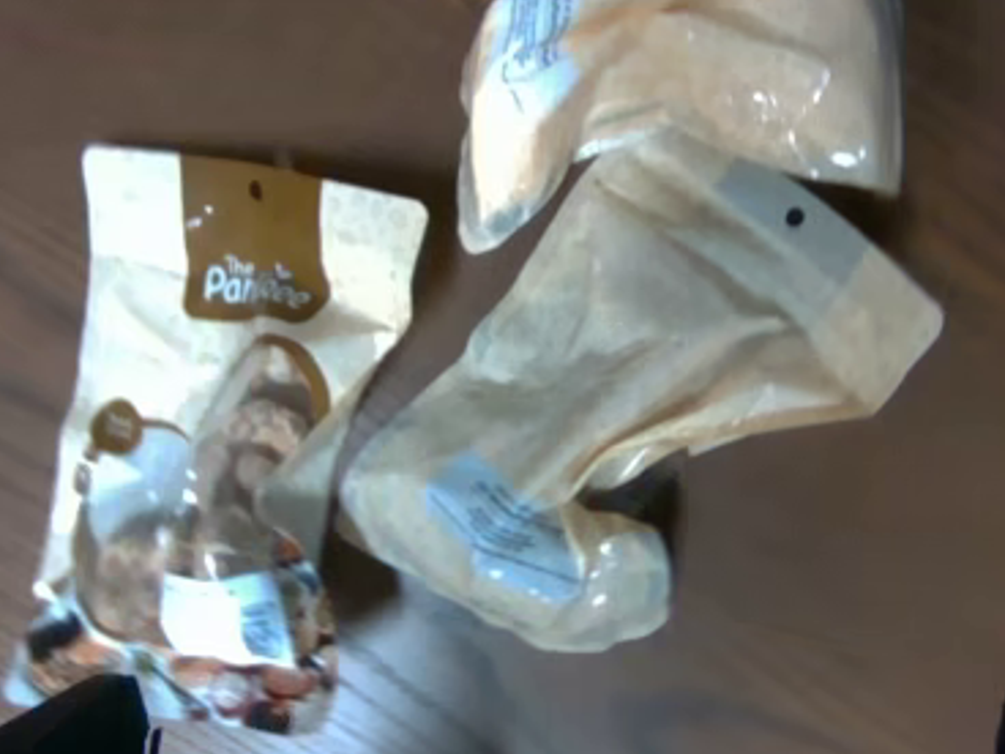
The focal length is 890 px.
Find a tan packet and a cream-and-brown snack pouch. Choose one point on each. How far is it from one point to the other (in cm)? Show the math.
Tan packet: pixel (711, 320), depth ≈ 33.0 cm
Cream-and-brown snack pouch: pixel (249, 258), depth ≈ 36.2 cm
Offset across the image ≈ 18.4 cm
Depth offset = 36.2 - 33.0 = 3.2 cm
Distance = sqrt(offset across the image^2 + depth offset^2) = sqrt(18.4^2 + 3.2^2) = 18.7 cm
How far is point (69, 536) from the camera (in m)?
0.377
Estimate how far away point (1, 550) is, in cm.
38.0
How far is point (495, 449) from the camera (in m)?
0.337
